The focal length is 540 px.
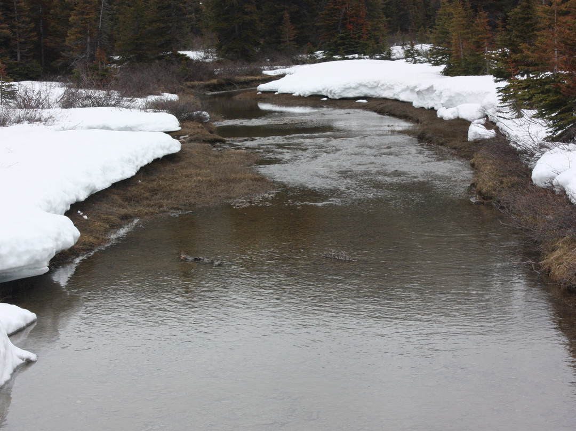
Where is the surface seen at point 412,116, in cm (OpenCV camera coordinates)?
(554, -442, 2414)

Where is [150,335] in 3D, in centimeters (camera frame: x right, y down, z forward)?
(-172, 150, 679)

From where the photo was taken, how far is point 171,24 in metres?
41.6

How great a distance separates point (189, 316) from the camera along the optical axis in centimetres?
730

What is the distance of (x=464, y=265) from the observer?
8.70 metres

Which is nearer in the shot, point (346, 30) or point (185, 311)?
point (185, 311)

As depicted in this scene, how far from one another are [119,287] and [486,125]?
555 inches

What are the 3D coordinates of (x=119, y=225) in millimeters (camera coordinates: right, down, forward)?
(-3430, 201, 11070)

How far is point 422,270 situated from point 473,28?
24.6m

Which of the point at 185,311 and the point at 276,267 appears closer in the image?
the point at 185,311

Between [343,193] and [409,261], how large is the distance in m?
4.43

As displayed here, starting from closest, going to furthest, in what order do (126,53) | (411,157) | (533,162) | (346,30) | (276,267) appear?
1. (276,267)
2. (533,162)
3. (411,157)
4. (126,53)
5. (346,30)

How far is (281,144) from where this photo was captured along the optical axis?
19.5 meters

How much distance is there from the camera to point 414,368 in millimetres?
5910

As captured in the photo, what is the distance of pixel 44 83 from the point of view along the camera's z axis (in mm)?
28781

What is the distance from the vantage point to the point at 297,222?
440 inches

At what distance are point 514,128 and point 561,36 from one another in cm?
282

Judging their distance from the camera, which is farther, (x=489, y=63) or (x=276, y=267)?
(x=489, y=63)

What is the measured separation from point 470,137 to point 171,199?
398 inches

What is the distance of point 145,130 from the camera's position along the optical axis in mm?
16750

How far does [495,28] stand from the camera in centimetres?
4191

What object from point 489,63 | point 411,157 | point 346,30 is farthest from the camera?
point 346,30

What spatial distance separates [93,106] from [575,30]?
16.6 metres
